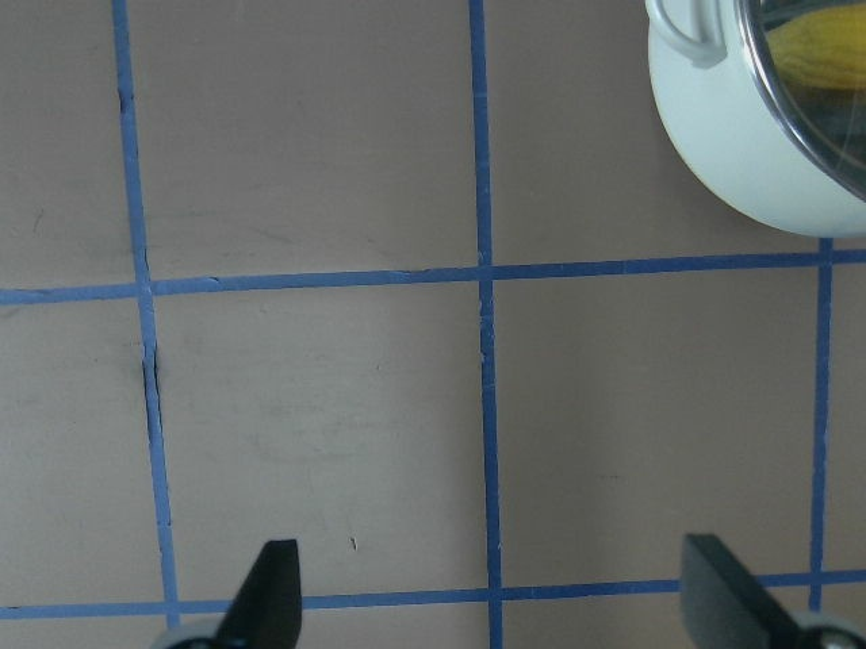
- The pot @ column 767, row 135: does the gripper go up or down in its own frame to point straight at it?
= up
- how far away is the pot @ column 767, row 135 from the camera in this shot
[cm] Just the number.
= 31.6
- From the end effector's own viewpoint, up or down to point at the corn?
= up
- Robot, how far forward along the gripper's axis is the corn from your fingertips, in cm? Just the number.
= 19.9
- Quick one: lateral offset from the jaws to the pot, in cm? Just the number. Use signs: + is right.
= +15.5
